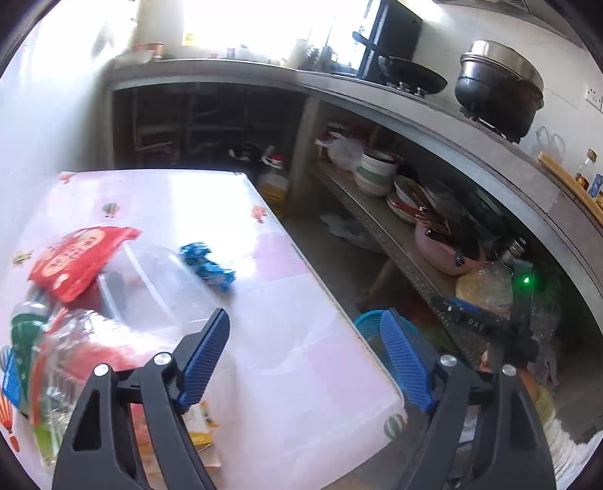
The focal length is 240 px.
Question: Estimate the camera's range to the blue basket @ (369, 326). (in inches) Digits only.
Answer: 25.2

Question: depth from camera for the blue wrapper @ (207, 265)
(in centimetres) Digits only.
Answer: 26.2

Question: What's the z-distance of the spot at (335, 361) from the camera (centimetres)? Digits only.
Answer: 23.3

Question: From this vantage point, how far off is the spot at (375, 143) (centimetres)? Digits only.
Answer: 106.6

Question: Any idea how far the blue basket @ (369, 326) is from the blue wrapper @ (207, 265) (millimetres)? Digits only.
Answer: 534

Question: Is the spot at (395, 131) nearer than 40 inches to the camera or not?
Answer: yes

